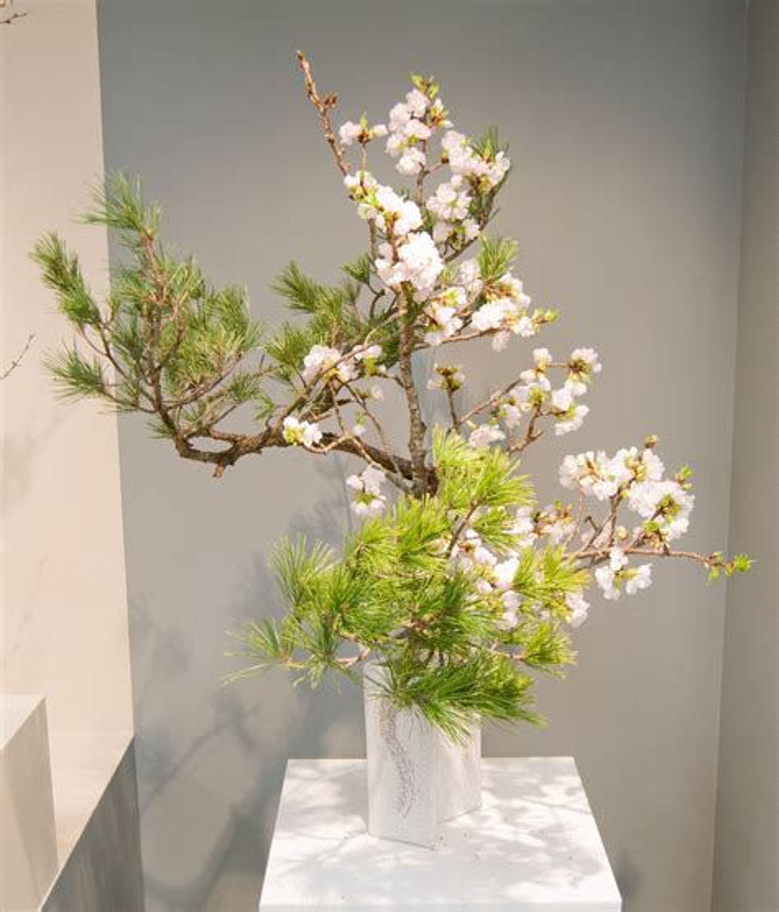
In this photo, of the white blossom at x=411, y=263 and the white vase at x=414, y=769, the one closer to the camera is the white blossom.
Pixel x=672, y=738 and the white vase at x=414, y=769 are 2.6ft apart.
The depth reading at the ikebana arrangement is 6.9ft.
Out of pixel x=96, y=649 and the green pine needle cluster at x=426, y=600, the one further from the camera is pixel x=96, y=649.
